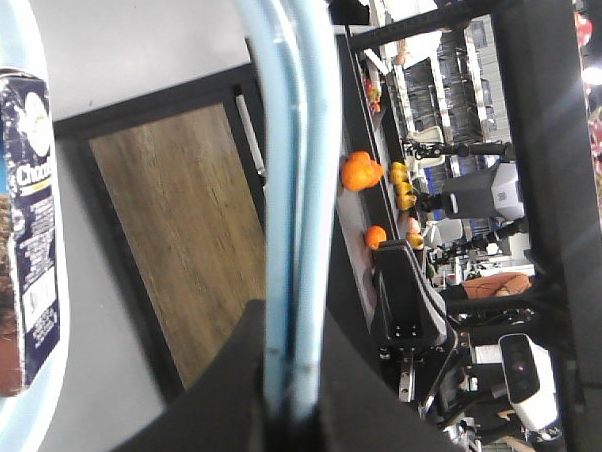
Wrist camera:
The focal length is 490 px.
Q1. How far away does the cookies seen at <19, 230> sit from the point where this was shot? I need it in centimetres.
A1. Approximately 21.8 cm

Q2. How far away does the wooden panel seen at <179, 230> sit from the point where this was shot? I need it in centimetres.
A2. Approximately 123.7 cm

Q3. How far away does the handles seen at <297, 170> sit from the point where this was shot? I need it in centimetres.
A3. Approximately 7.9 cm

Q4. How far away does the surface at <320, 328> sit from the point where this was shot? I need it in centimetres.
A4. Approximately 9.3 cm

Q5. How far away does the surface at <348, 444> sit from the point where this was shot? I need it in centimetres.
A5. Approximately 6.4 cm

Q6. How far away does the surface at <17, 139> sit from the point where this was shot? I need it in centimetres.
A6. Approximately 21.0 cm

